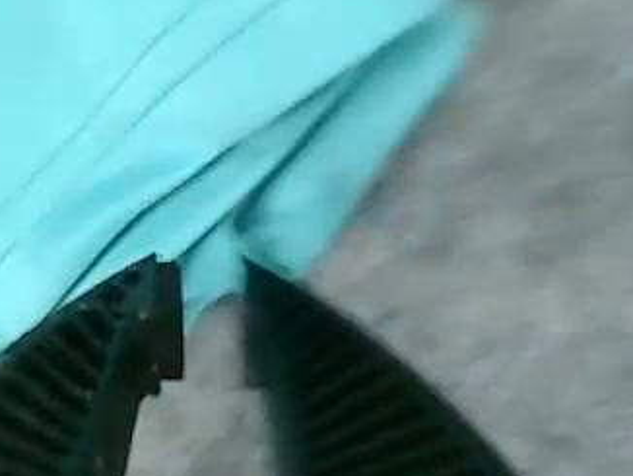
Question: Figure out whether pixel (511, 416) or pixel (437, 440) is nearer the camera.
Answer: Pixel (437, 440)

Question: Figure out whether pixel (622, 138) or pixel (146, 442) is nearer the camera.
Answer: Pixel (622, 138)

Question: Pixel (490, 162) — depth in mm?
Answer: 177 millimetres

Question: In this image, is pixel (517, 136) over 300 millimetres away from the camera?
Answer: Nope

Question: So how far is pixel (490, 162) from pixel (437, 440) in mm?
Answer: 90 millimetres

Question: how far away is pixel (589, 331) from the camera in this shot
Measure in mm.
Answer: 199 millimetres

